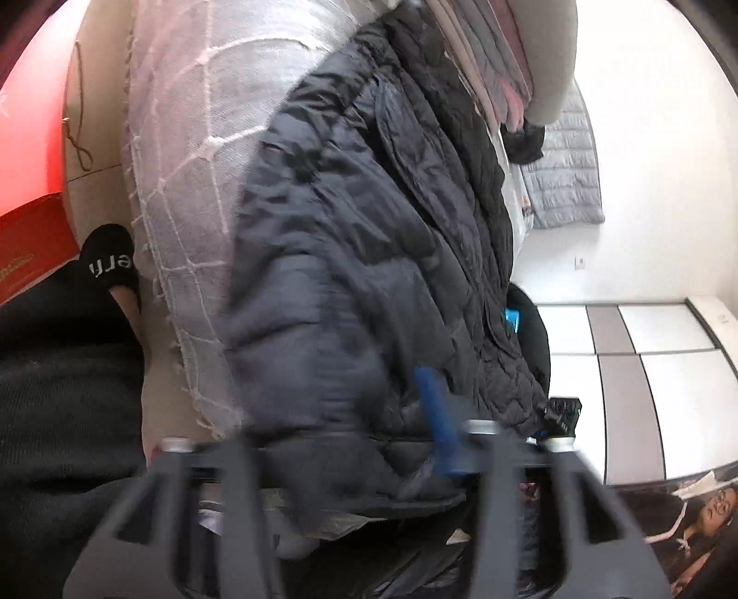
Operator: what depth is pixel x=276, y=351 at
(in inches) Answer in a sentence.
Robot: Pixel x=276, y=351 lies at roughly 4 inches from the camera.
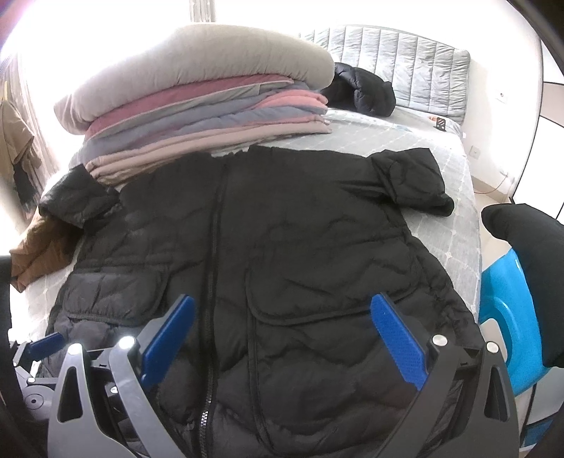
Operator: what depth is pixel x=336, y=229 at
(in inches) Answer in a sentence.
Robot: Pixel x=336, y=229 lies at roughly 14 inches from the camera.
